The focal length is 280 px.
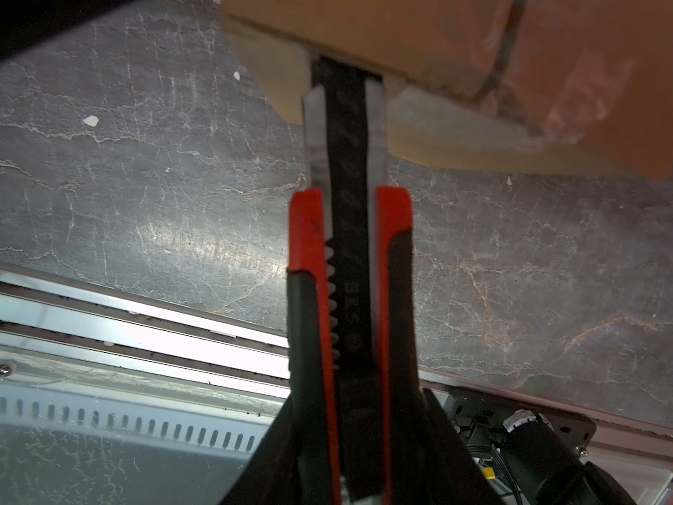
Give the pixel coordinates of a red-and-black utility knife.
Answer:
[350, 244]

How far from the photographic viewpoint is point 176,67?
200mm

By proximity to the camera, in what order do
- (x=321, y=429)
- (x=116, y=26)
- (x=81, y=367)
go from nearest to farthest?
(x=321, y=429), (x=116, y=26), (x=81, y=367)

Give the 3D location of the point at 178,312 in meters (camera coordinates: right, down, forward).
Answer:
(-0.130, 0.046, 0.248)

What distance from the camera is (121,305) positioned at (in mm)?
242

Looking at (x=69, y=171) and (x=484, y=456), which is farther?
(x=484, y=456)

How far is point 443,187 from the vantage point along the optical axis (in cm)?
23.8

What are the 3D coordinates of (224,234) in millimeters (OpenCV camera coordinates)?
(-88, -14, 233)

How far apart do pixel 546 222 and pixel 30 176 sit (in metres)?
0.413

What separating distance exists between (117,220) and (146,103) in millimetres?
82

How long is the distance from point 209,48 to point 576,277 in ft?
1.230

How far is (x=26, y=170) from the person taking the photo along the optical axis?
210mm

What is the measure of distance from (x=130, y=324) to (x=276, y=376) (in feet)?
0.417

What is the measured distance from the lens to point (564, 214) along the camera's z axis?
255 millimetres

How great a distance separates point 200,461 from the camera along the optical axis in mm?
286

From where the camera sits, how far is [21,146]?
0.675 ft

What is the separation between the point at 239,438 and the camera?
0.932ft

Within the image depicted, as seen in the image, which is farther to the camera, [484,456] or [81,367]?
[484,456]
